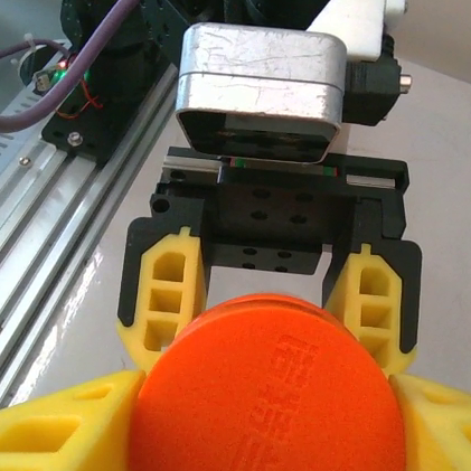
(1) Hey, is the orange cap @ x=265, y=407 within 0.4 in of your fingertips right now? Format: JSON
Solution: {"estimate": false}
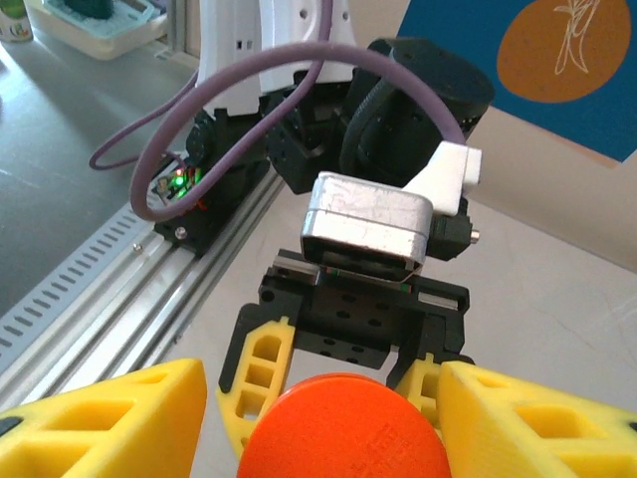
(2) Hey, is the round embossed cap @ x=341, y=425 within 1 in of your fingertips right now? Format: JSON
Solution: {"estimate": true}
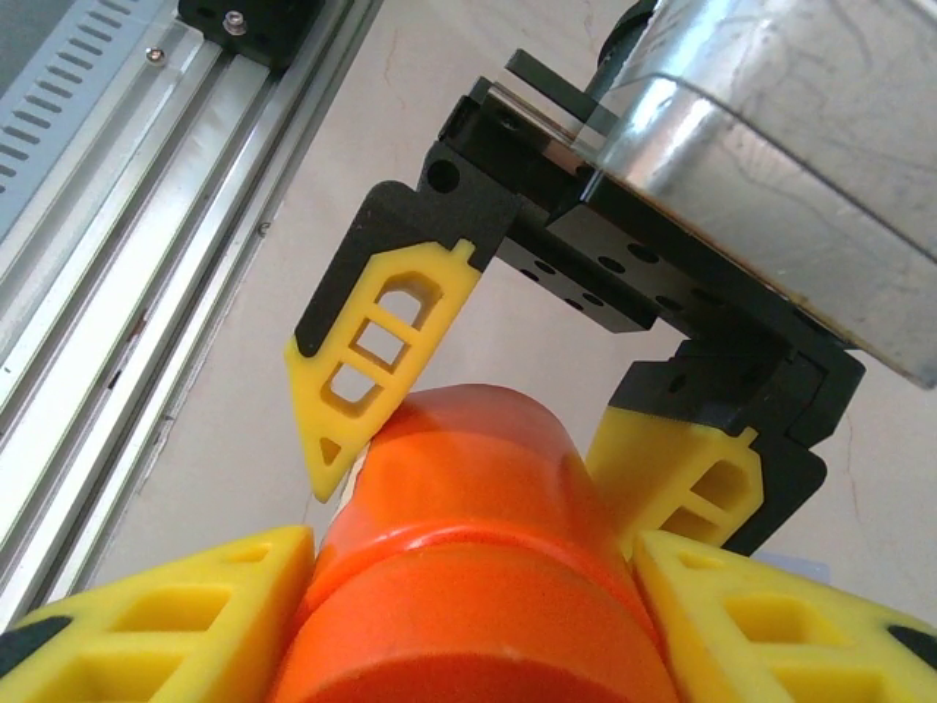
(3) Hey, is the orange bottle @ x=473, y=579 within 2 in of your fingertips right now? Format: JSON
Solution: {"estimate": true}
